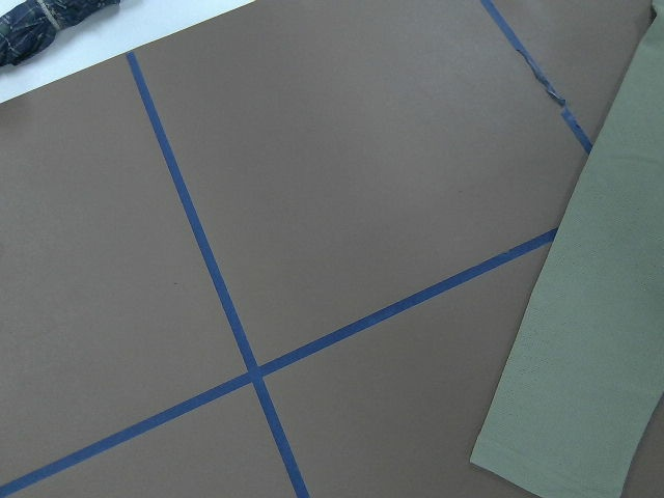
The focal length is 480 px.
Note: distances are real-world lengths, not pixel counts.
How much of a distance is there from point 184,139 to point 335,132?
0.541ft

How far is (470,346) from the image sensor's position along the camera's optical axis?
448mm

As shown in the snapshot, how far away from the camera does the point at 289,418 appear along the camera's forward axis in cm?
43.6

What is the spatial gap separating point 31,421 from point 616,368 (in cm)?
53.8

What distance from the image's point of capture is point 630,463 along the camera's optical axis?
1.352 feet

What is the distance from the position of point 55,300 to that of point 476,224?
425 millimetres

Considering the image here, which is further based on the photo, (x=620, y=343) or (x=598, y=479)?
(x=620, y=343)

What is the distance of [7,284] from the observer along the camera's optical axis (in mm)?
485

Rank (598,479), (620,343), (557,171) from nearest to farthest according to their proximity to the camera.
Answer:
(598,479) < (620,343) < (557,171)

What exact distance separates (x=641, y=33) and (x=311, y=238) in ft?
1.428

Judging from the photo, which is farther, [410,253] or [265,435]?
[410,253]

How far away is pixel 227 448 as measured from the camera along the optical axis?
43.1cm

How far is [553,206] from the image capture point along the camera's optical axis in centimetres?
48.4

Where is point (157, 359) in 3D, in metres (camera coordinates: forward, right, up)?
(0.456, -0.166, -0.102)

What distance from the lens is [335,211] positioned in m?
0.492

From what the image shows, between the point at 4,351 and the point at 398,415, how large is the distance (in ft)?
1.253

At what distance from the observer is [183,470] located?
427 mm

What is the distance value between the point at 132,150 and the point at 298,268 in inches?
8.94

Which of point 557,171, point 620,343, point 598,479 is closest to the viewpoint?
point 598,479

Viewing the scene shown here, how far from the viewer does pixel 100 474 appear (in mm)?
429

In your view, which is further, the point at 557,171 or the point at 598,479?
the point at 557,171

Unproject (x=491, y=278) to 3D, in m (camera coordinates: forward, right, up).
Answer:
(0.465, 0.153, -0.026)

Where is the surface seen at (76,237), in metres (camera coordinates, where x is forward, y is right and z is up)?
(0.497, -0.264, 0.015)
